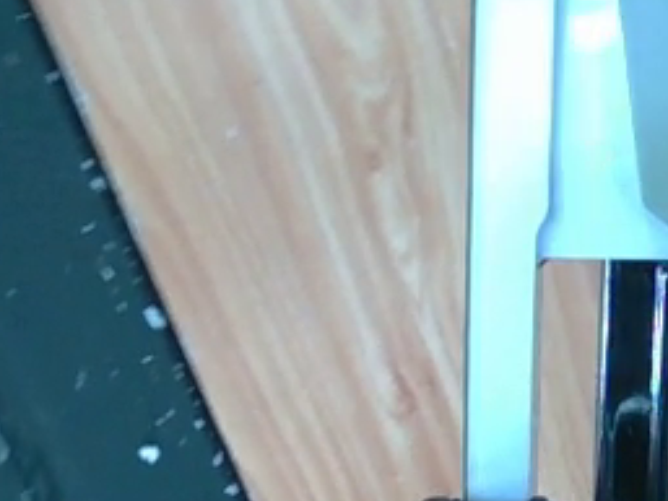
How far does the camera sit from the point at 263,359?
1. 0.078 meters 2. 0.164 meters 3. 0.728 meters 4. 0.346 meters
4
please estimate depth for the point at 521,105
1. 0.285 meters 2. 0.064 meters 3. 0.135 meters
3
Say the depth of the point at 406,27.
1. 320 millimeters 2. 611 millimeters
1
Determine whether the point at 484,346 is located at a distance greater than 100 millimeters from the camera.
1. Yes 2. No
1
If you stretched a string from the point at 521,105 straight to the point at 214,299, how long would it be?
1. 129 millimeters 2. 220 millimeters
2
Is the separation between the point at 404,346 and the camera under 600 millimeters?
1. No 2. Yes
2
